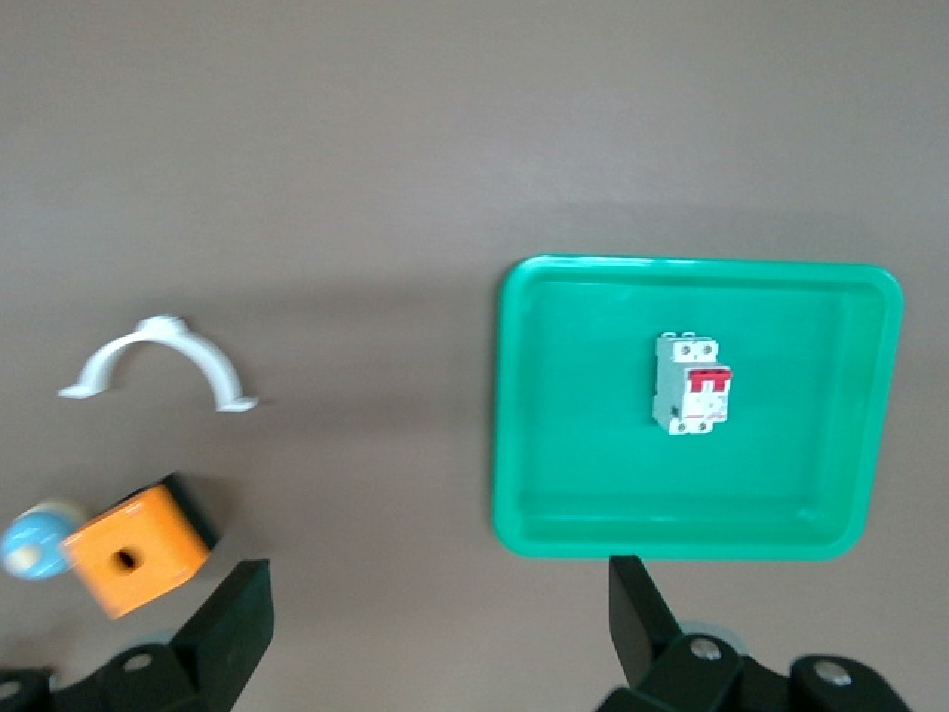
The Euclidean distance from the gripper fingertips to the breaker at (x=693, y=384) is 0.326m.
